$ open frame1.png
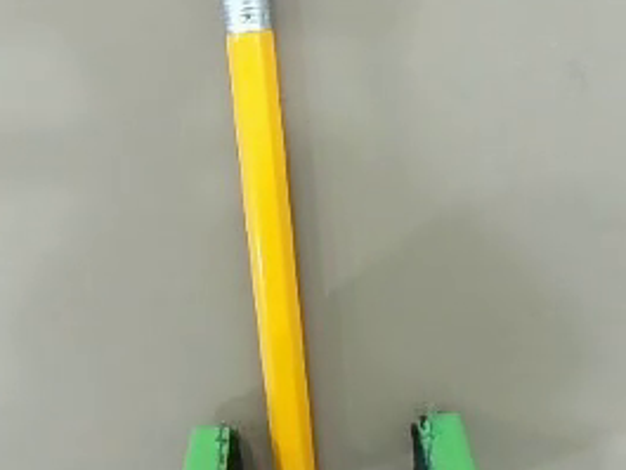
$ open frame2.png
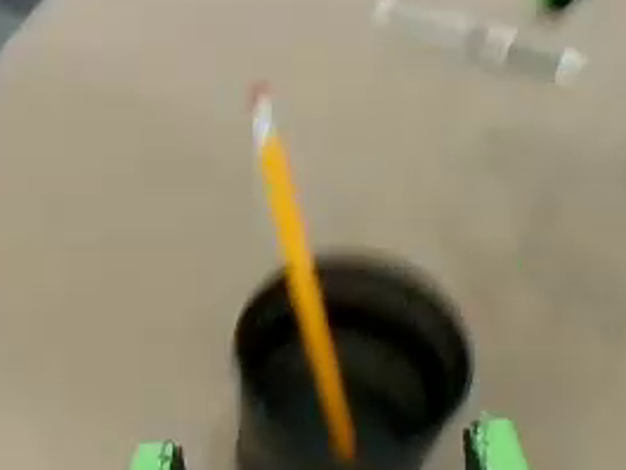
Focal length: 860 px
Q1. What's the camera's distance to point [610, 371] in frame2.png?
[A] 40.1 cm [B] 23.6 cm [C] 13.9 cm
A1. [A]

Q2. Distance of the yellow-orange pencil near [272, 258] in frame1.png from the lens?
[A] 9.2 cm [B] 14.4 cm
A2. [B]

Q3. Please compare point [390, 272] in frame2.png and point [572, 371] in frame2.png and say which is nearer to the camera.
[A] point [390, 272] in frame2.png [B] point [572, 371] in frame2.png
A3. [A]

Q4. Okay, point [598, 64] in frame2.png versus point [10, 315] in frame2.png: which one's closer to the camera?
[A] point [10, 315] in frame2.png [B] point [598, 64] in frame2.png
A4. [A]

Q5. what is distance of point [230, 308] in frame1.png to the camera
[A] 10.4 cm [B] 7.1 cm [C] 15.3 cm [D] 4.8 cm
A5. [C]

